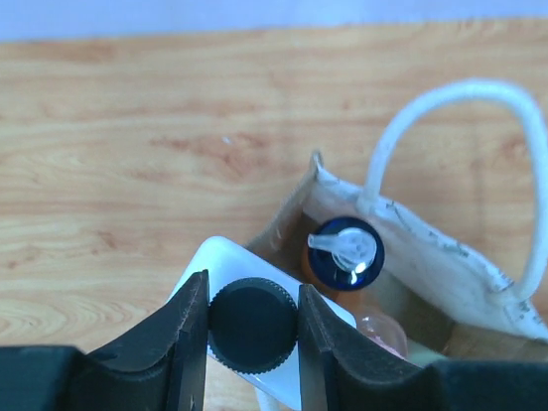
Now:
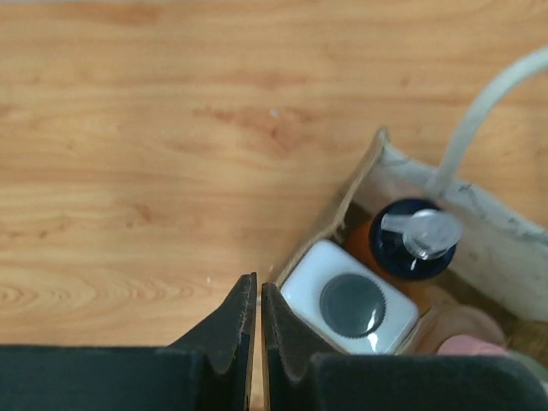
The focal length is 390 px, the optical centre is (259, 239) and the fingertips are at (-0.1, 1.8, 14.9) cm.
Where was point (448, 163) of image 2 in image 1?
[371, 183]
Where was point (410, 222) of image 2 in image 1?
[335, 240]
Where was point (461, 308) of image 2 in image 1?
[380, 316]
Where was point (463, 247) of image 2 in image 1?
[402, 258]
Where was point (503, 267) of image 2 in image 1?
[436, 276]
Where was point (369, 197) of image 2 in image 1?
[317, 212]
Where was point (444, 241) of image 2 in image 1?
[363, 257]
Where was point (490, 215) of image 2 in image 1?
[414, 229]
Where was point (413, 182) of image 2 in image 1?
[347, 199]
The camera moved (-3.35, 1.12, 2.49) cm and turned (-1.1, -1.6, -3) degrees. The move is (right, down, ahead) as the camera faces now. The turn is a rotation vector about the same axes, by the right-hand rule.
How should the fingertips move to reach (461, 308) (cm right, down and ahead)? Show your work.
Same point in image 1: (380, 316)
Lens distortion: small
Without the rotation = (380, 316) rotated by (1.1, 1.6, 3) degrees = (388, 315)
Parallax in x = 388 - 461 = -73 px
Pixels from centre = 388 - 259 = 129 px
Depth = (focal length * move right - pixels from centre * move ahead) / parallax = (390 * (-3.35) - 129 * 2.49) / (-73) = (-1306.5 - 321.21) / (-73) = -1627.71 / (-73) = 22.3 cm
Right of the camera: about 11.7 cm
Down from the camera: about 4.0 cm
Offset = (right, down, depth) - fingertips = (11.7, 4.0, 22.3) - (-0.1, 1.8, 14.9) = (11.8, 2.2, 7.4) cm
Between the fingers? no
